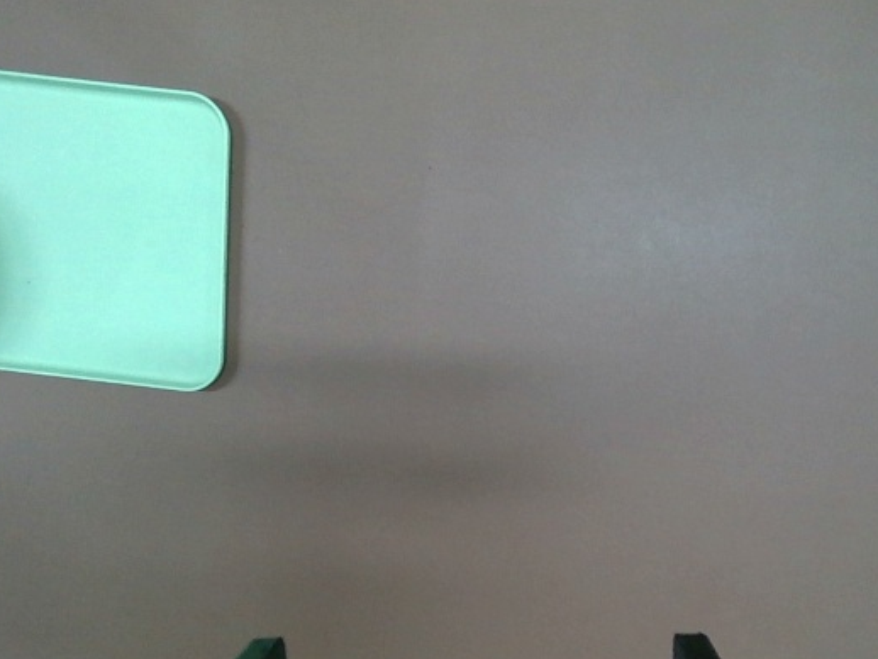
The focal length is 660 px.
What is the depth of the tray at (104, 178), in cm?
59.4
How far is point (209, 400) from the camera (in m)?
0.621
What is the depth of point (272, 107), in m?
0.571
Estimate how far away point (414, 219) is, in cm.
58.2
